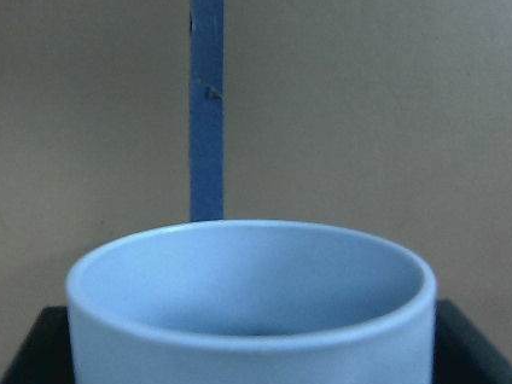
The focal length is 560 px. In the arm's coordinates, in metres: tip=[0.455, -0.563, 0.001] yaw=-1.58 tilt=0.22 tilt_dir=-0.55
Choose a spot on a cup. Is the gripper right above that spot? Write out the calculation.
Cup: at (211, 310)
Going straight down, the gripper lands at: (243, 316)
Error right in the picture ≈ -0.009 m
Error up in the picture ≈ 0.002 m
Picture right, in the arm's axes = (cos(yaw), sin(yaw)) = (cos(-1.58), sin(-1.58)) = (-0.009, -1.000)
Picture up, in the arm's axes = (-sin(yaw), cos(yaw)) = (1.000, -0.009)
Move = error right × picture right + error up × picture up = -0.009 × (-0.009, -1.000) + 0.002 × (1.000, -0.009) = (0.002, 0.009) m
Goal = tip + move = (0.455, -0.563) + (0.002, 0.009) = (0.457, -0.554) m
Length of the move = √(0.002² + 0.009²) = 0.009 m
Lined up (within 0.02 m)? 0.009 < 0.02, so yes
